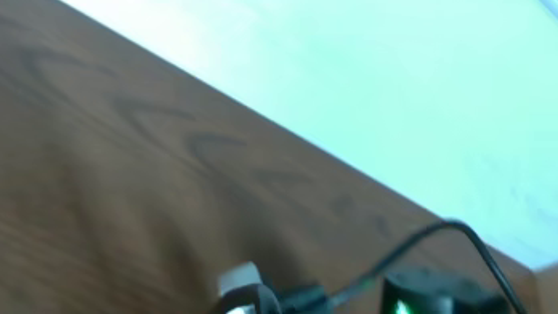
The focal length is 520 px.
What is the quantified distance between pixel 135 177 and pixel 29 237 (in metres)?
0.134

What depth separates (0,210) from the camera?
1.508 feet

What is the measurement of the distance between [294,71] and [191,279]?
0.983 ft

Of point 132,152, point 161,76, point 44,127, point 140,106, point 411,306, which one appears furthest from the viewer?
point 161,76

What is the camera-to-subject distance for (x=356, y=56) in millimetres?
663

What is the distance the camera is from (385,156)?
31.71 inches

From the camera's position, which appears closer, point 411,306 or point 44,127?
point 411,306

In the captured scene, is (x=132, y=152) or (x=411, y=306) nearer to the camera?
(x=411, y=306)

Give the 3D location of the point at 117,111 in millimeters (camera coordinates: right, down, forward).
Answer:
(-183, -51, 595)

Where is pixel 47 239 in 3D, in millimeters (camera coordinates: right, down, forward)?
(-214, 77, 475)

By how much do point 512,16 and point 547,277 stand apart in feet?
2.108

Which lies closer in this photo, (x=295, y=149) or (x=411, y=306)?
(x=411, y=306)

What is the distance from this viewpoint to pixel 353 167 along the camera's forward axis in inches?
32.69

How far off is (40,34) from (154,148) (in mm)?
174

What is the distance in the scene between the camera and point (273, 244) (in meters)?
0.649

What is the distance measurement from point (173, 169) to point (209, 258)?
11.3cm

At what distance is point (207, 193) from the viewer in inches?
24.44

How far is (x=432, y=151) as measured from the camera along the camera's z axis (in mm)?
794

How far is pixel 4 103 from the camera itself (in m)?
0.512

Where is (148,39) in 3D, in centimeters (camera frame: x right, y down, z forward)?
(-16.2, -14.5, 65.5)

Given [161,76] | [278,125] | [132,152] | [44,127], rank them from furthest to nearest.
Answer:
[278,125]
[161,76]
[132,152]
[44,127]

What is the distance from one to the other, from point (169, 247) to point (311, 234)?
21.9 centimetres

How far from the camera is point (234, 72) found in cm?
69.3
